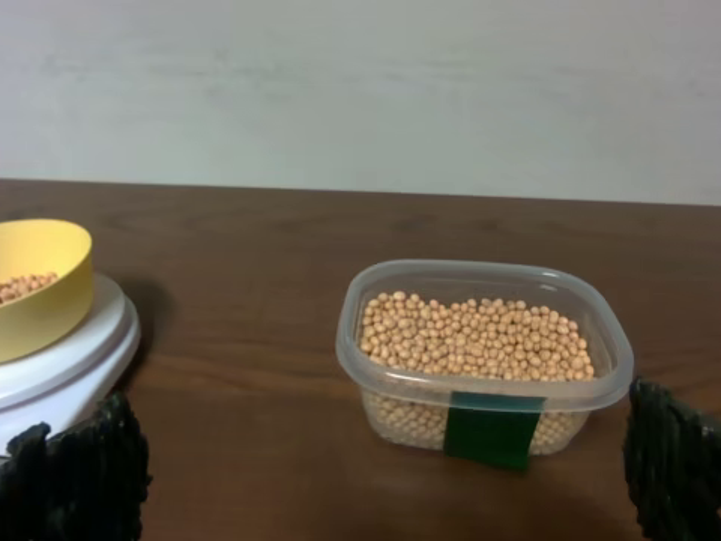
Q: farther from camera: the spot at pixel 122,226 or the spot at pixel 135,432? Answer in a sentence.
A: Between the spot at pixel 122,226 and the spot at pixel 135,432, the more distant from the lens is the spot at pixel 122,226.
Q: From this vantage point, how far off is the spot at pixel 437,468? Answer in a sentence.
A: The photo places the spot at pixel 437,468 at a depth of 28.0 cm.
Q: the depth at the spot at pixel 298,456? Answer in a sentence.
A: Measured from the camera, the spot at pixel 298,456 is 28.7 cm away.
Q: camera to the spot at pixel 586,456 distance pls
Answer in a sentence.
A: Measured from the camera, the spot at pixel 586,456 is 28.4 cm away.
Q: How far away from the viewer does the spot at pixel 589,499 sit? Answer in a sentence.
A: The scene depth at the spot at pixel 589,499 is 26.1 cm.
